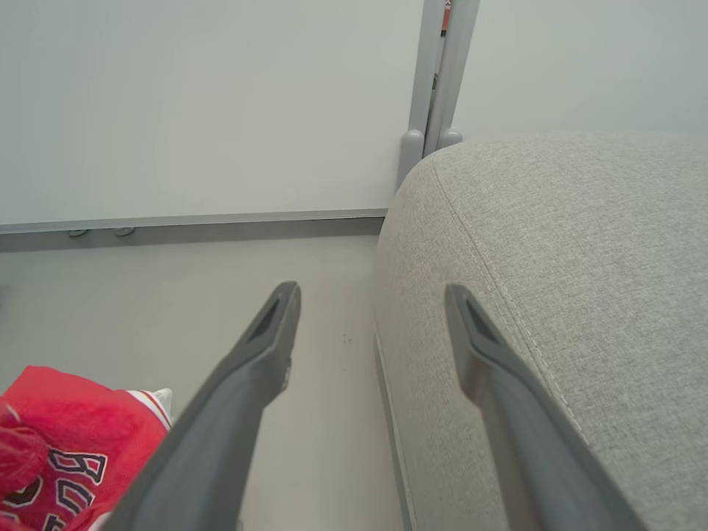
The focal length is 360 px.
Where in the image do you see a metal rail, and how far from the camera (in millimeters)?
(182, 220), 690 millimeters

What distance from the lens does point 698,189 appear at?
262mm

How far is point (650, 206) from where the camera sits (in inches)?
9.72

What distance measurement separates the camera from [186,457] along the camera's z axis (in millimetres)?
60

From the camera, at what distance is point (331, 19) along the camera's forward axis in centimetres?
50.2

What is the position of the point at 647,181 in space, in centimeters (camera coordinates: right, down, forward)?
(22.7, -6.5, 27.1)

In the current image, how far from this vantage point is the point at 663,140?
336 millimetres

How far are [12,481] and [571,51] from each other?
893mm

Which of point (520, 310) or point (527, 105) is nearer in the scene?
point (520, 310)

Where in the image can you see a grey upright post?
[455,75]

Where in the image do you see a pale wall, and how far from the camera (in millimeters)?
(146,96), 537 millimeters

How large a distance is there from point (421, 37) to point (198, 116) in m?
0.362

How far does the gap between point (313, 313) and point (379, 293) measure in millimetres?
232

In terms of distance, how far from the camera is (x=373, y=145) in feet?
2.088

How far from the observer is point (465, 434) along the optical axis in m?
0.215

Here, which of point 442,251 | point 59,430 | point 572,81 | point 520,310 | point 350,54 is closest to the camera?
point 520,310

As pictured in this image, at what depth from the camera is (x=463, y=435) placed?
216 mm

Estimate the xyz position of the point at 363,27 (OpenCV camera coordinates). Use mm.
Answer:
(15, -342, 514)

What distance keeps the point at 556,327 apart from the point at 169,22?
22.94 inches

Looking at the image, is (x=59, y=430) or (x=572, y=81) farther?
(x=572, y=81)
